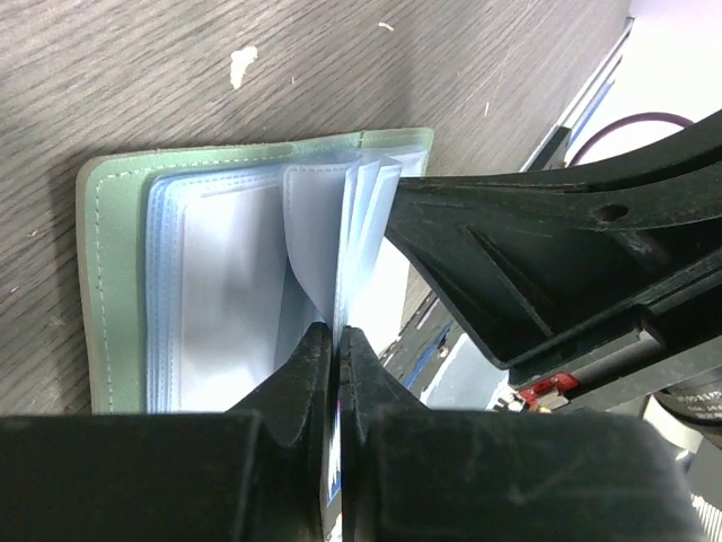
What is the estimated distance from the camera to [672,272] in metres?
0.14

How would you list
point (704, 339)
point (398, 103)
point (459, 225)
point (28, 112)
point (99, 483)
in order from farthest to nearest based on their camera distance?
point (398, 103) → point (459, 225) → point (704, 339) → point (28, 112) → point (99, 483)

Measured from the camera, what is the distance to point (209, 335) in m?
0.14

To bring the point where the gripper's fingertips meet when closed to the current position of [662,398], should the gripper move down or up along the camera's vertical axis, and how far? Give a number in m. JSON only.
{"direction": "down", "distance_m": 0.025}

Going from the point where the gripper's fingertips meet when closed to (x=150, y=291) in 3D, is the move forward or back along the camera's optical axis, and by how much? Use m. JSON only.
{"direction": "back", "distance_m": 0.034}

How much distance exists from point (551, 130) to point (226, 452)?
1.443ft

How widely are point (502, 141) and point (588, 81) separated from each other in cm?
21.9

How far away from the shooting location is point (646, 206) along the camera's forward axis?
0.460 feet

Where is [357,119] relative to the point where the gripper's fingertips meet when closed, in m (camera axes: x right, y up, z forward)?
(0.007, 0.070, 0.017)

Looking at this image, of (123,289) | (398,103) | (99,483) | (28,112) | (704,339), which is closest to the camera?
(99,483)

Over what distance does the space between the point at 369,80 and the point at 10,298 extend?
122 mm

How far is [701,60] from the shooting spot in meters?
0.52

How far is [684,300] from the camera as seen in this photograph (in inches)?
5.60

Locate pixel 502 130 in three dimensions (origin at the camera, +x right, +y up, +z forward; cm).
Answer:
(8.8, 8.7, 30.7)

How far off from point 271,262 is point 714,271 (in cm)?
12.5

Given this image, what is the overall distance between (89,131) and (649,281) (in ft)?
0.49

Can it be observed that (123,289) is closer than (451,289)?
Yes

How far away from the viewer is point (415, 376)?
0.34 meters

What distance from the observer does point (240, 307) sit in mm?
148

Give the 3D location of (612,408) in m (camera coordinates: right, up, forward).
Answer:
(0.087, -0.048, 0.172)

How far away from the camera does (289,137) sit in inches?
5.52

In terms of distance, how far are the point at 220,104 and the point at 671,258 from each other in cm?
13.1

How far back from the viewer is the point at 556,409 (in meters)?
0.17

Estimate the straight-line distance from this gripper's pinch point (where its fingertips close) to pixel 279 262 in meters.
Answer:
0.03

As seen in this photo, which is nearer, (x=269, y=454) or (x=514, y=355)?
(x=269, y=454)

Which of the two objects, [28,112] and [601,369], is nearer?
[28,112]

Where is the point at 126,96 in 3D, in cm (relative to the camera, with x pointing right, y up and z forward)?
(-4.6, 3.5, 9.4)
